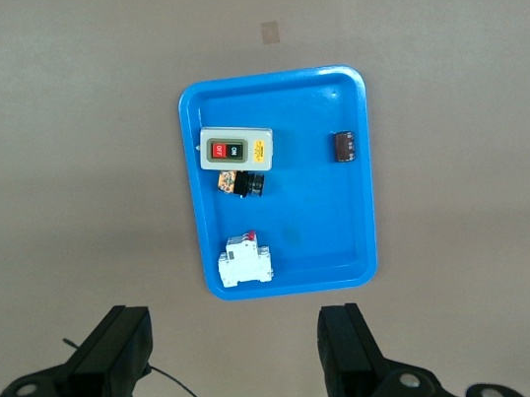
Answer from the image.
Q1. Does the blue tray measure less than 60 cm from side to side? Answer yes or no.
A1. Yes

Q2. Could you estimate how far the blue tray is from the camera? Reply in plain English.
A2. As far as I can tell, the blue tray is 60 cm from the camera.

